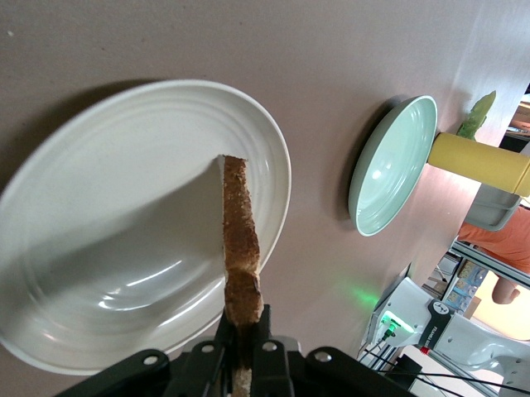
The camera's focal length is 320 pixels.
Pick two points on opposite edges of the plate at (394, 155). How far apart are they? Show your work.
True size ~ 19.0 cm
Opposite edges: (361, 233), (419, 97)
Size in pixels = sqrt((419 - 361)**2 + (233 - 97)**2) = 148 px
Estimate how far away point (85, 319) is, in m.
0.195
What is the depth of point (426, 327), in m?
0.791
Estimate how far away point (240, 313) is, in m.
0.135
